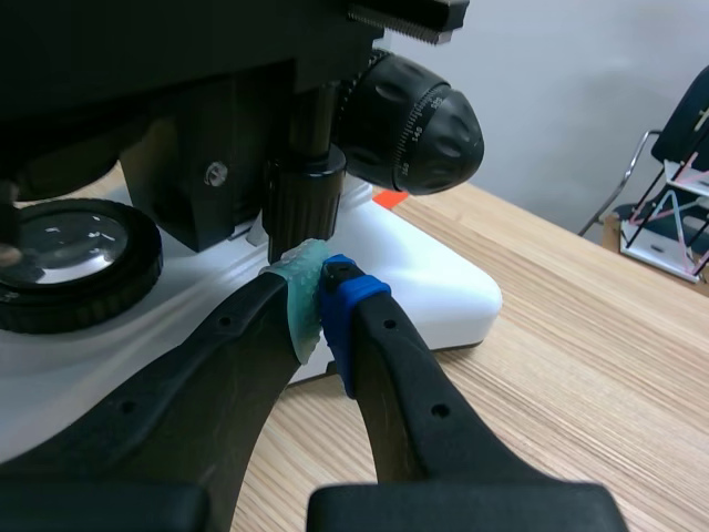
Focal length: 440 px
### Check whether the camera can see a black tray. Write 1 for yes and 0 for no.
0

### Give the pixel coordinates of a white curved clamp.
no white curved clamp visible

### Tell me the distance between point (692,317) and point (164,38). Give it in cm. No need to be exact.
40

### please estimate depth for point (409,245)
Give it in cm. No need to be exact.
25

